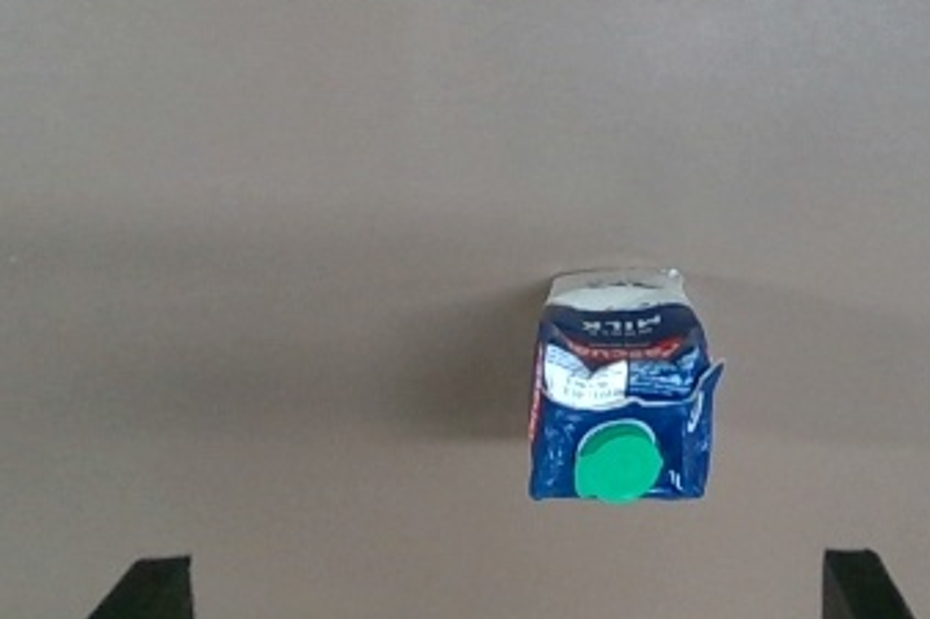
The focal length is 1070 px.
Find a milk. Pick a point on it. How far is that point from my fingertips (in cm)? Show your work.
Where the fingertips would meet: pixel (509, 570), depth ≈ 16.4 cm
Milk: pixel (623, 416), depth ≈ 41.8 cm
Ahead = object depth - fingertip depth = 41.8 - 16.4 = 25.4 cm
Right of the fingertips ≈ 2.8 cm
Down from the fingertips ≈ 3.2 cm
Straight-line distance = √(ahead² + right² + down²) = √(25.4² + 2.8² + 3.2²) = 25.8 cm
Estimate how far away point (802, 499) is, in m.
0.616
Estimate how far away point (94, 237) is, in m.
0.611
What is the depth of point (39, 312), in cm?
61.5
